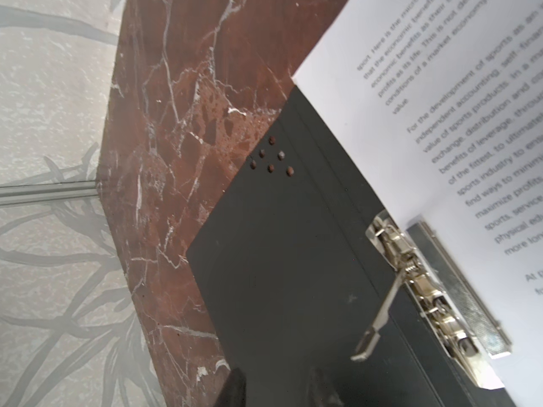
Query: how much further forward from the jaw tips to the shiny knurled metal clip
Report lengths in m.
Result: 0.04 meters
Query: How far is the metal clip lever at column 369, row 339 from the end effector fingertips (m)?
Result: 0.12 meters
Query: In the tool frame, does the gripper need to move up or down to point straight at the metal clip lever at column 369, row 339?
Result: Down
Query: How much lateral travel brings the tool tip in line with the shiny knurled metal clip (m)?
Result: Right: 0.10 meters
